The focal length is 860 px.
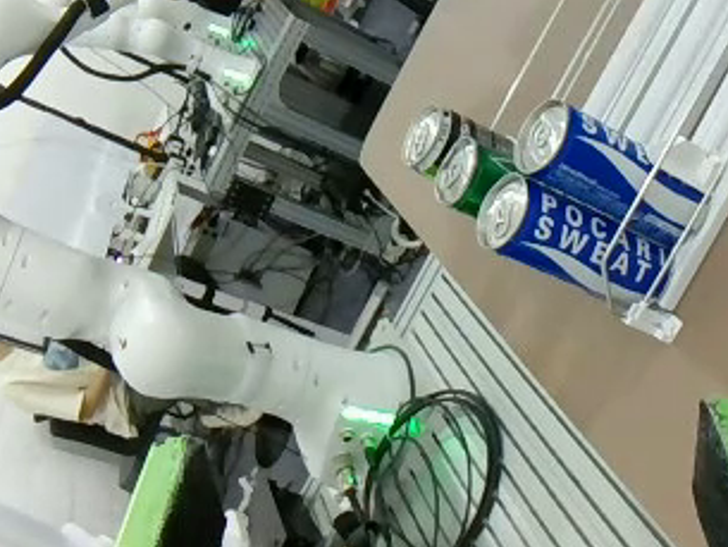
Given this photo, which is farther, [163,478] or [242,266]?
[242,266]

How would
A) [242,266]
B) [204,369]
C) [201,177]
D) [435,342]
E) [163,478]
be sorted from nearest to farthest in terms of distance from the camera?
[163,478], [204,369], [435,342], [201,177], [242,266]

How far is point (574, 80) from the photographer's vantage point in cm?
76.9

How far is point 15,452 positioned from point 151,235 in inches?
34.81

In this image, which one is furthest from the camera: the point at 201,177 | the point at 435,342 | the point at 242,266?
the point at 242,266

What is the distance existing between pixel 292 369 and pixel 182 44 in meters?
1.938

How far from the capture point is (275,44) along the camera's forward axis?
8.703 feet

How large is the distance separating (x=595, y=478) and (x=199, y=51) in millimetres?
2300

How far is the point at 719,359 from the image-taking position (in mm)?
519

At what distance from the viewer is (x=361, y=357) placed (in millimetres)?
1127

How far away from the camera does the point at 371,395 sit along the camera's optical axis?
1098mm

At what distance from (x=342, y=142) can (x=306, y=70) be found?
0.449 meters

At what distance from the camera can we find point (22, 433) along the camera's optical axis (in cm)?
286.0

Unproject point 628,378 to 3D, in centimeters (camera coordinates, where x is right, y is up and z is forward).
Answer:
(18.6, -7.6, 59.0)

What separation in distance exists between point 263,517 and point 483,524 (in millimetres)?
479

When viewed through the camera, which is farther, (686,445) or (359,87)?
(359,87)

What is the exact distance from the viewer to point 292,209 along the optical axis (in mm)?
2945

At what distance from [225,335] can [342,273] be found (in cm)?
249.9

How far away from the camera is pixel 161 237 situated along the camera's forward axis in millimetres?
2828

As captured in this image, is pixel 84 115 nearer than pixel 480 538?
No

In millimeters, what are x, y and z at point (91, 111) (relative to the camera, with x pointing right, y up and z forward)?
(-1076, 612, 3240)

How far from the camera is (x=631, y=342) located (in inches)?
23.54

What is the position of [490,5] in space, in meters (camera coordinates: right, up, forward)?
(0.147, 0.319, 0.992)
